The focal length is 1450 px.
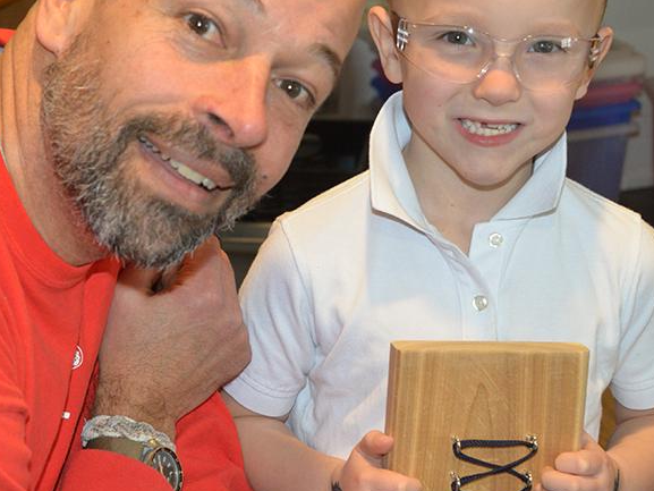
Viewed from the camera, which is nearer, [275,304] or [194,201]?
[194,201]

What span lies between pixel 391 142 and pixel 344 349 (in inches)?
8.4

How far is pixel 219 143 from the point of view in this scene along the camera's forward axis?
1.14 metres

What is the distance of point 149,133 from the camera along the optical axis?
1143 millimetres

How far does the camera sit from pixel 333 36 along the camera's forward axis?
1.19 meters

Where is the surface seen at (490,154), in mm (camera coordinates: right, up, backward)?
(152, 85, -1376)

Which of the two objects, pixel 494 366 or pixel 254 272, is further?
pixel 254 272

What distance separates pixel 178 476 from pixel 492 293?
0.35 m

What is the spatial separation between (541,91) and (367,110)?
2.02m

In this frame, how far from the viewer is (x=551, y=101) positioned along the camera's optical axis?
138 centimetres

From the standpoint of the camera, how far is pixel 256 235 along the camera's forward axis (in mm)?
3115

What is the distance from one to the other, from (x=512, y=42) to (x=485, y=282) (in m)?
0.23

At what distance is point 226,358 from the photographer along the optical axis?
1.36 meters

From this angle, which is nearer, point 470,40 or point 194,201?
point 194,201

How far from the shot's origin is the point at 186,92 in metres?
1.13

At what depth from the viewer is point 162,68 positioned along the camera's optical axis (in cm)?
114

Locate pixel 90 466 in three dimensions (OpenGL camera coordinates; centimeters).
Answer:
(-21, -20, -127)

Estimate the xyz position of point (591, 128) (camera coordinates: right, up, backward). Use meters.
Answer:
(0.61, 0.27, -3.44)

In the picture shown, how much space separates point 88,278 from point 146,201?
0.14 m

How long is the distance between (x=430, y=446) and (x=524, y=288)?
9.0 inches

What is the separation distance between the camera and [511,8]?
4.44 ft
